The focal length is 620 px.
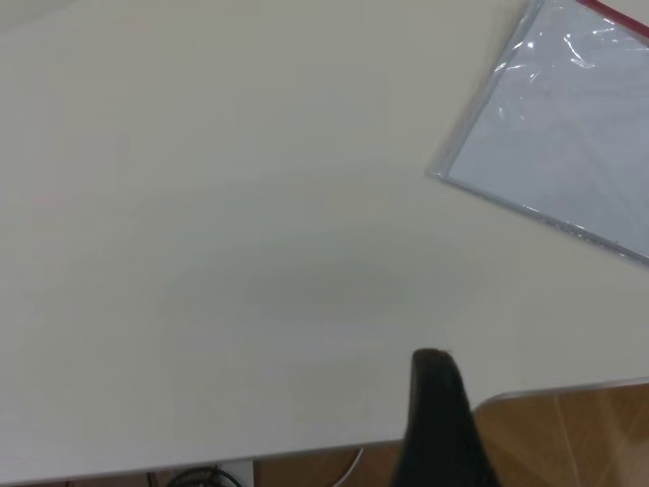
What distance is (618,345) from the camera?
18.70 inches

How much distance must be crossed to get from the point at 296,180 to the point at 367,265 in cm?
10.2

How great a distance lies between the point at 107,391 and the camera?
472 millimetres

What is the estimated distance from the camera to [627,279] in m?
0.496

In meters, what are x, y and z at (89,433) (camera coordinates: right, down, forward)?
(-0.177, 0.134, 0.459)

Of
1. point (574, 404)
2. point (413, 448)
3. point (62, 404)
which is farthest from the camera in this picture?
point (574, 404)

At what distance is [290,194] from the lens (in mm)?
537

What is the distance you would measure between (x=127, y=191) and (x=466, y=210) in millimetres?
293

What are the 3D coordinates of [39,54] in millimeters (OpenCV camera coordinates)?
(-284, -192, 610)

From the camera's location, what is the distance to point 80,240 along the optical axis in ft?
1.722

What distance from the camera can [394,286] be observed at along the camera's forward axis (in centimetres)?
50.0

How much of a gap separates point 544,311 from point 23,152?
468 millimetres

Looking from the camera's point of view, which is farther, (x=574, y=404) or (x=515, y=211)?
(x=574, y=404)

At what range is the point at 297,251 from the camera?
51.5 centimetres

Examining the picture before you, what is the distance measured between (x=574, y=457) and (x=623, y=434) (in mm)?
107

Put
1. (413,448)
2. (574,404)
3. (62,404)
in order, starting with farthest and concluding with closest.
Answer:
(574,404) → (62,404) → (413,448)

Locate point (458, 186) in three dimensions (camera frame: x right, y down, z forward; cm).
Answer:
(11.0, -5.6, 53.6)

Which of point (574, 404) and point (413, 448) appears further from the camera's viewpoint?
point (574, 404)

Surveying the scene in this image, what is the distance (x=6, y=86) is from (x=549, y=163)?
0.505 metres

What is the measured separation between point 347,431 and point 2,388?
26.3 centimetres

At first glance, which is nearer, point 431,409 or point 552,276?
point 431,409

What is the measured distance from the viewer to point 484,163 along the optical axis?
0.542 meters

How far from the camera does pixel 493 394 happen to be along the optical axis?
462 millimetres
